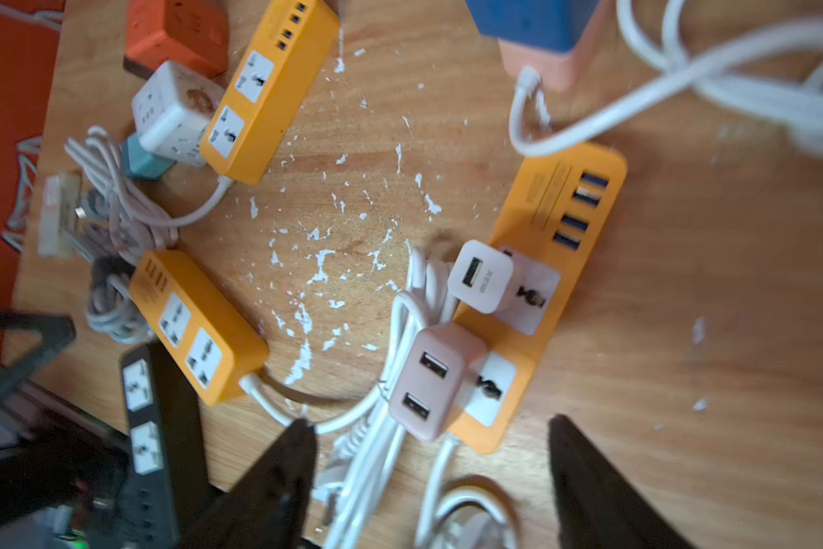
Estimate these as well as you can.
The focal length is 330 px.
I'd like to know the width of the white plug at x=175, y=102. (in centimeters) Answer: ~7.3 cm.
